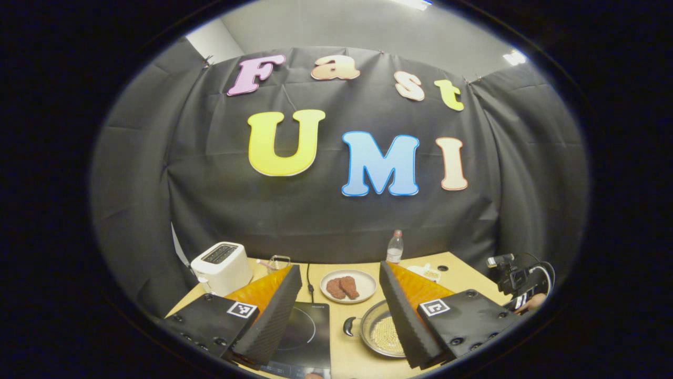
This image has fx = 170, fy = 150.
Input: I need the depth offset of the spot at pixel <457, 118> relative to the spot at pixel <410, 287>, please. Answer in meters.
Output: 0.603m
Input: How far do you reckon the spot at pixel <440, 141> is from the spot at pixel <410, 287> (meters)?
Output: 0.837m
Input: Depth of the spot at pixel <219, 231> from the viewer (meters)?
Output: 0.691m
Input: what's the real distance the spot at pixel <307, 162> to the spot at pixel <224, 183>
Answer in meters.
Output: 0.408m
Input: How far from the camera would you say the spot at pixel <224, 183> is (meters)?
Output: 0.655m
Input: The spot at pixel <440, 141> is how far from the camera (meters)?
Output: 0.685m
Input: Depth reading at the spot at pixel <360, 229> (meters)?
Output: 0.732m
Input: What depth would a depth sensor at the camera report for the spot at pixel <307, 162> (meters)?
Output: 0.678m
